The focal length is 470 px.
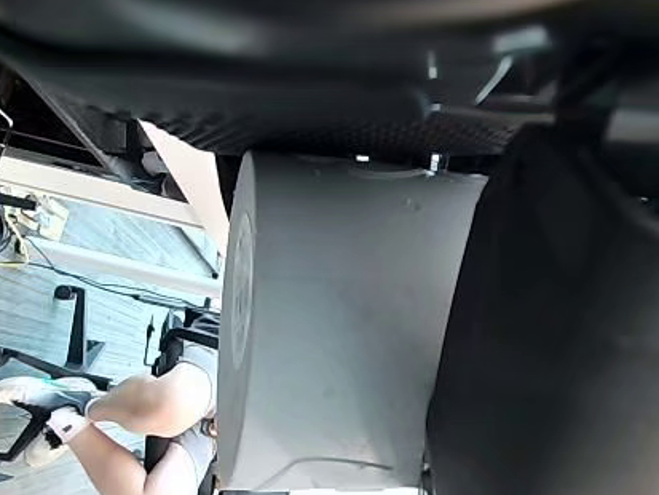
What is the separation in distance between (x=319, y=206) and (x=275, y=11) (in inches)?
1.66

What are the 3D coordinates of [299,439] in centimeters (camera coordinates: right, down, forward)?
(-0.5, 3.3, 7.9)

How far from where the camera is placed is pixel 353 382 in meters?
0.078

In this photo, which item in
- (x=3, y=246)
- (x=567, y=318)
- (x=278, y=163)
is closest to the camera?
(x=567, y=318)

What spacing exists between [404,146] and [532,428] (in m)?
0.057

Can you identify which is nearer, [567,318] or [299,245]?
[567,318]

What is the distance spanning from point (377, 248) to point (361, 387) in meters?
0.024

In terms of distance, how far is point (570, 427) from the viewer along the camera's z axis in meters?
0.048

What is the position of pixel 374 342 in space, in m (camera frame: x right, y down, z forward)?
(0.008, 0.016, 0.078)

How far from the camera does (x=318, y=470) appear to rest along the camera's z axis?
0.080m

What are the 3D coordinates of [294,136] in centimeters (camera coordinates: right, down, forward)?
(-0.6, -1.9, 8.3)

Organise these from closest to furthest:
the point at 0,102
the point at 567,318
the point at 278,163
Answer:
the point at 567,318, the point at 278,163, the point at 0,102

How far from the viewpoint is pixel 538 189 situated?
0.163 ft

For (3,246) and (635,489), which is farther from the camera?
(3,246)

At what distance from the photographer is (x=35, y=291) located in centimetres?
152.2

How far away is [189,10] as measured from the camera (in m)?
0.048

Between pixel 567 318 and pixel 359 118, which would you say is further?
pixel 359 118

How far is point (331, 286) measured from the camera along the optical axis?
0.263 ft

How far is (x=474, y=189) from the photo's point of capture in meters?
0.092

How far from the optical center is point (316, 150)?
0.094 metres

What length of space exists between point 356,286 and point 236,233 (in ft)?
0.118
